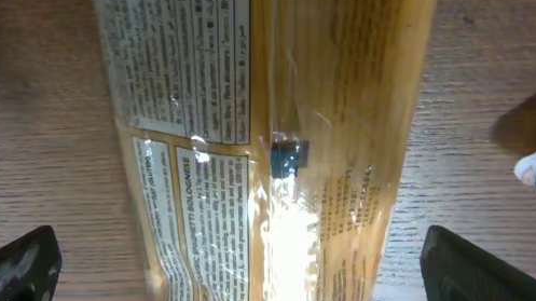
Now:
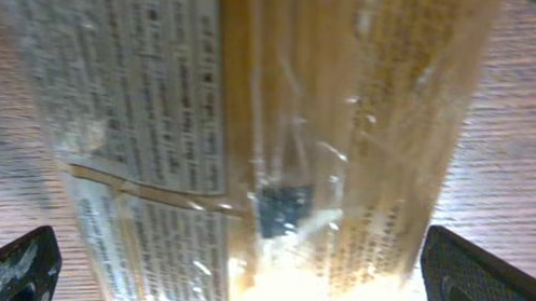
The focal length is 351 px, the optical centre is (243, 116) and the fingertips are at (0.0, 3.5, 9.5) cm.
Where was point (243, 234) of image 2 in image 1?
[261, 175]
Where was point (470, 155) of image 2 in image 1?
[434, 140]
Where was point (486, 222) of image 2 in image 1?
[453, 199]
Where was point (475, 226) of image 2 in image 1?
[443, 202]
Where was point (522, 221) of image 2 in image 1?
[481, 198]
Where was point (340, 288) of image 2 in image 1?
[330, 231]
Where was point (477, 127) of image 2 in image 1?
[437, 117]
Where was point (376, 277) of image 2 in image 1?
[358, 226]
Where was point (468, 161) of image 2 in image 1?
[433, 145]
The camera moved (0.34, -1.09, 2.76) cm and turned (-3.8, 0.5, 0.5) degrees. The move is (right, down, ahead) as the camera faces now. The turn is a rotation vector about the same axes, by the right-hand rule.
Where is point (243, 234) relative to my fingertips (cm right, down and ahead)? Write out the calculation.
In image 1: (261, 175)
Lens distortion: small
Corrected for the turn = (261, 175) rotated by (3.8, -0.5, -0.5) degrees = (258, 151)
Parallax in y = 151 − 234 = -83 px
Pixels from centre = 151 − 116 = 35 px
Depth = (focal length × move down − pixels from centre × move ahead) ÷ parallax = (351 × (-1.09) − 35 × 2.76) ÷ (-83) = (-382.59 − 96.6) ÷ (-83) = -479.19 ÷ (-83) = 5.8 cm
Right of the camera = (x − centre x) × depth ÷ focal length = (243 − 243) × 5.8 ÷ 351 = 0.0 cm
Down from the camera = (y − centre y) × depth ÷ focal length = (234 − 116) × 5.8 ÷ 351 = 1.9 cm
From the fingertips = (right, down, depth) − fingertips = (0.0, 1.9, 5.8) − (0.0, 3.5, 9.5) = (0.0, -1.6, -3.7) cm
Between the fingers? no
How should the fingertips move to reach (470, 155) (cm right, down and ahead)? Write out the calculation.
In image 1: (434, 140)
Lens distortion: small
Corrected for the turn = (434, 140) rotated by (3.8, -0.5, -0.5) degrees = (430, 115)
Parallax in x = 430 − 470 = -40 px
Pixels from centre = 430 − 243 = 187 px
Depth = (focal length × move right − pixels from centre × move ahead) ÷ parallax = (351 × 0.34 − 187 × 2.76) ÷ (-40) = (119.34 − 516.12) ÷ (-40) = -396.78 ÷ (-40) = 9.9 cm
Right of the camera = (x − centre x) × depth ÷ focal length = (470 − 243) × 9.9 ÷ 351 = 6.4 cm
Down from the camera = (y − centre y) × depth ÷ focal length = (155 − 116) × 9.9 ÷ 351 = 1.1 cm
From the fingertips = (right, down, depth) − fingertips = (6.4, 1.1, 9.9) − (0.0, 3.5, 9.5) = (6.4, -2.4, 0.4) cm
Between the fingers? no
